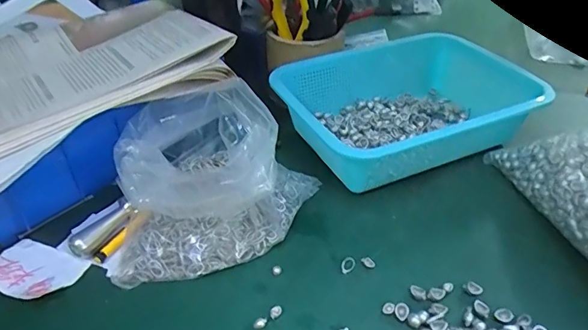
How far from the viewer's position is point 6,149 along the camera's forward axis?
0.380m

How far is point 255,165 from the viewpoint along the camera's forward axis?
1.189 ft

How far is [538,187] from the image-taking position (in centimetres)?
42.8

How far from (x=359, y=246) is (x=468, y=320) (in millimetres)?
106

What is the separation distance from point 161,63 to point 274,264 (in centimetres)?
20.7

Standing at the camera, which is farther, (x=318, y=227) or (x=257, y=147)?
(x=318, y=227)

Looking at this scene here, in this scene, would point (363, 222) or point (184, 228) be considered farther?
point (363, 222)

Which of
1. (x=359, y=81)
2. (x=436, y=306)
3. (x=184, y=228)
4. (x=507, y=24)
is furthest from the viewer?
(x=507, y=24)

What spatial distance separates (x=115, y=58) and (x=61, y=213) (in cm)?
16.4

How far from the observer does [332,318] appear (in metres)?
0.351

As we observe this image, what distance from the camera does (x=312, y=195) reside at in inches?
18.11

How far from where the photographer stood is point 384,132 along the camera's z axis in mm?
522

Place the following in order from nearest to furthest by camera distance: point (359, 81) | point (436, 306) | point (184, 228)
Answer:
point (436, 306) < point (184, 228) < point (359, 81)

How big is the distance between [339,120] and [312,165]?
7.4 centimetres

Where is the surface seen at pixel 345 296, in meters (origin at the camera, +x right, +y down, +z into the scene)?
(0.041, 0.105, 0.367)

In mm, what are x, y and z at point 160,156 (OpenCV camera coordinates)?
(-130, -8, 448)

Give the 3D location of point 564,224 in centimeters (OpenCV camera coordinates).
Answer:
(23.2, 5.1, 39.6)

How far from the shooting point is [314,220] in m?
0.434

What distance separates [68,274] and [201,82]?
208mm

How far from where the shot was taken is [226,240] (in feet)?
1.293

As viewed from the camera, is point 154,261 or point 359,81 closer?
point 154,261

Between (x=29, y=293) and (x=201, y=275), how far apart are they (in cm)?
13.8

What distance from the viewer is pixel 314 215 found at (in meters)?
0.439
